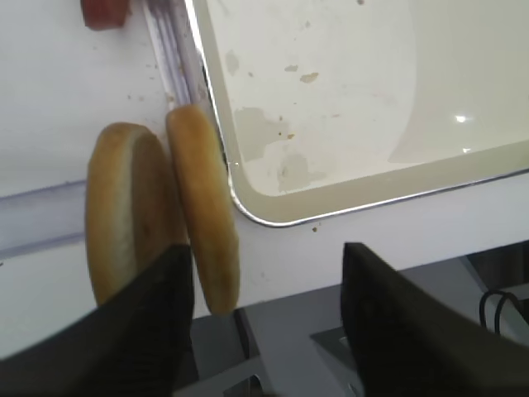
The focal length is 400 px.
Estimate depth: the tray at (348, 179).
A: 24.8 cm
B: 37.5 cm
A
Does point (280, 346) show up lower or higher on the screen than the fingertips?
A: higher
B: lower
B
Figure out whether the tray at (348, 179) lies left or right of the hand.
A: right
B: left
A
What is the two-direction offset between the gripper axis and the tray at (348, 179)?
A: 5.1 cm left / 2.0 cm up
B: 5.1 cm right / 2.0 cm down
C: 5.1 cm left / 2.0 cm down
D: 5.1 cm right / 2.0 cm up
B
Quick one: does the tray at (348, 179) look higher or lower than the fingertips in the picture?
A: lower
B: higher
B
